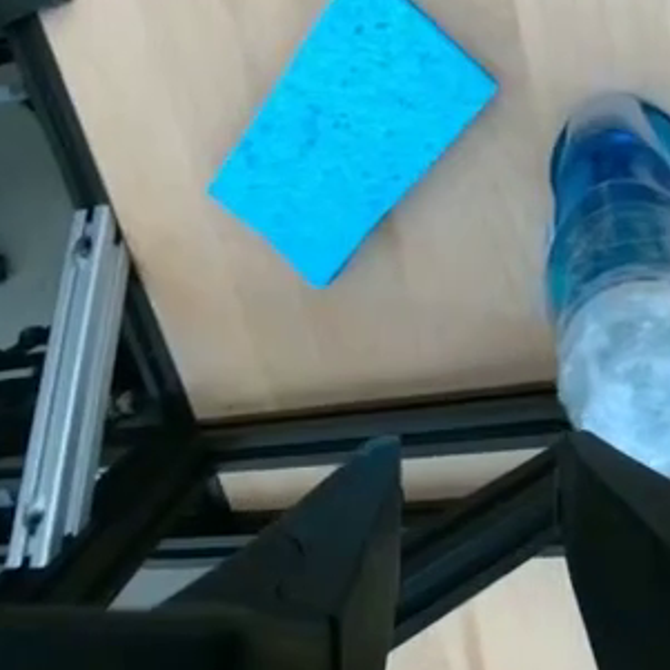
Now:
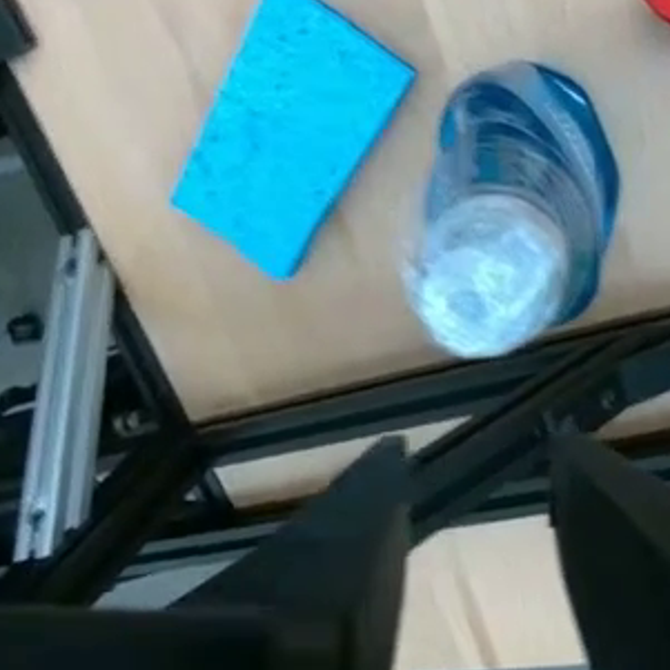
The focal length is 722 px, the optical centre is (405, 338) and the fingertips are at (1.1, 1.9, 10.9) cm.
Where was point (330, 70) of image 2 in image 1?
[406, 72]
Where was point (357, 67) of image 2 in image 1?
[436, 73]
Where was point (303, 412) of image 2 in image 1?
[322, 427]
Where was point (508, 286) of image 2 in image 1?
out of view
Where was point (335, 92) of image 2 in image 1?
[407, 96]
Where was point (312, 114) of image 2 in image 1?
[379, 117]
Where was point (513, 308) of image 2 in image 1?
out of view
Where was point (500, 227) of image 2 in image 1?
out of view
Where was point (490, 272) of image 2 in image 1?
out of view
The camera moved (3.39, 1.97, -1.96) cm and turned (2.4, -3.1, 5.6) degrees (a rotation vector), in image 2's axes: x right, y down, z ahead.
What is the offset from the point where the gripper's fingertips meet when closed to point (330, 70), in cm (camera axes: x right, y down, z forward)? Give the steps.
Match in image 1: (406, 72)
Lens distortion: small
With the camera's turn undone = (406, 72) rotated by (-2.4, 3.1, -5.6) degrees = (421, 105)
Parallax in x = 421 - 330 = 91 px
Pixels from centre = 421 - 405 = 16 px
Depth = (focal length * move right - pixels from centre * move ahead) / parallax = (722 * 3.39 - 16 * (-1.96)) / 91 = (2447.58 - (-31.36)) / 91 = 2478.94 / 91 = 27.2 cm
Right of the camera = (x - centre x) * depth / focal length = (330 - 405) * 27.2 / 722 = -2.8 cm
Down from the camera = (y - centre y) * depth / focal length = (70 - 338) * 27.2 / 722 = -10.1 cm
Offset = (right, down, depth) - fingertips = (-2.8, -10.1, 27.2) - (1.1, 1.9, 10.9) = (-3.9, -12.0, 16.3) cm
Between the fingers? no
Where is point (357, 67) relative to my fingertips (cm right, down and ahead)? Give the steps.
Match in image 1: (436, 73)
Lens distortion: small
With the camera's turn undone = (436, 73) rotated by (-2.4, 3.1, -5.6) degrees = (450, 102)
Parallax in x = 450 - 357 = 93 px
Pixels from centre = 450 - 405 = 45 px
Depth = (focal length * move right - pixels from centre * move ahead) / parallax = (722 * 3.39 - 45 * (-1.96)) / 93 = (2447.58 - (-88.2)) / 93 = 2535.78 / 93 = 27.3 cm
Right of the camera = (x - centre x) * depth / focal length = (357 - 405) * 27.3 / 722 = -1.8 cm
Down from the camera = (y - centre y) * depth / focal length = (67 - 338) * 27.3 / 722 = -10.2 cm
Offset = (right, down, depth) - fingertips = (-1.8, -10.2, 27.3) - (1.1, 1.9, 10.9) = (-2.9, -12.1, 16.4) cm
Between the fingers? no
